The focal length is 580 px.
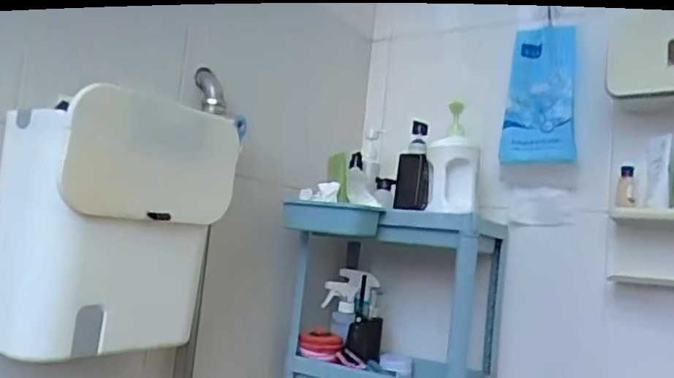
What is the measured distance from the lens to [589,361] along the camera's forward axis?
107.5cm

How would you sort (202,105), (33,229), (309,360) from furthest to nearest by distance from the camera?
(309,360) > (202,105) > (33,229)

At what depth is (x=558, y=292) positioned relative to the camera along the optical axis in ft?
3.783

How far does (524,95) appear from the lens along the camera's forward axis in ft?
3.947

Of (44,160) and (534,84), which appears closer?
(44,160)

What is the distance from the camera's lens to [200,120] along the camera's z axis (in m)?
0.837

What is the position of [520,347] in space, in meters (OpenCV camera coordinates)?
(0.360, 0.312, 1.144)

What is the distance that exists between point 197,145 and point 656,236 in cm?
80.2

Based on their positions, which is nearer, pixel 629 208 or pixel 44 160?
pixel 44 160

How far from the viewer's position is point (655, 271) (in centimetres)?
102.7

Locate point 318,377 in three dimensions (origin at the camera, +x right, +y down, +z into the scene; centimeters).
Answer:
(-3.5, 35.9, 110.5)

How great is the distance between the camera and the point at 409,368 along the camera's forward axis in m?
1.208

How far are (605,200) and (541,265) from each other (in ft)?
0.604

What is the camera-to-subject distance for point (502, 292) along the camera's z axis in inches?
46.52

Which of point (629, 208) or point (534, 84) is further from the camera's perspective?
point (534, 84)

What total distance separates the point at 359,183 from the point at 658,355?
0.630m

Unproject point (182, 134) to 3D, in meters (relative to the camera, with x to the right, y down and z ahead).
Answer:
(-0.225, -0.079, 0.846)

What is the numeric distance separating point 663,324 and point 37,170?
1035 millimetres

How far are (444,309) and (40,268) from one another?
0.849 metres

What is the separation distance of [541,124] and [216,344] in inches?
30.11

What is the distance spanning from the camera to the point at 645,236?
1.025 metres

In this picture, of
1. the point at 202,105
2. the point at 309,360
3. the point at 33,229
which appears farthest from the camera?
the point at 309,360

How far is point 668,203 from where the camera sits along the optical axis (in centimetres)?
107.8
